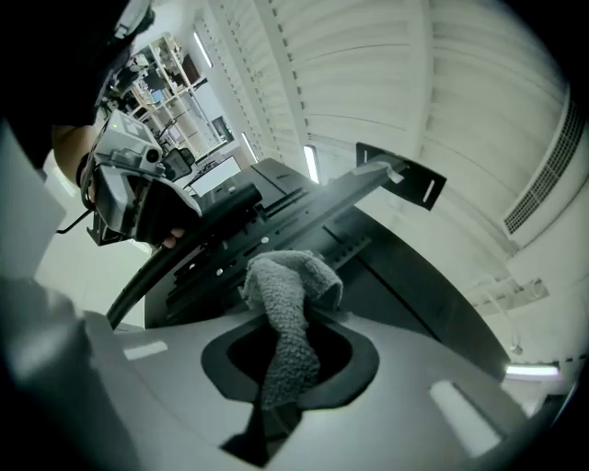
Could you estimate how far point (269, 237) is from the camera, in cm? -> around 21.9 cm
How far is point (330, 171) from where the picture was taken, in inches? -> around 88.1 in
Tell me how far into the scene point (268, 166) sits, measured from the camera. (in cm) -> around 61.1 cm
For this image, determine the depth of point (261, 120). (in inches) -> around 107.1 in
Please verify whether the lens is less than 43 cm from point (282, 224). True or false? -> true
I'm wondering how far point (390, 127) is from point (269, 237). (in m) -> around 1.573 m
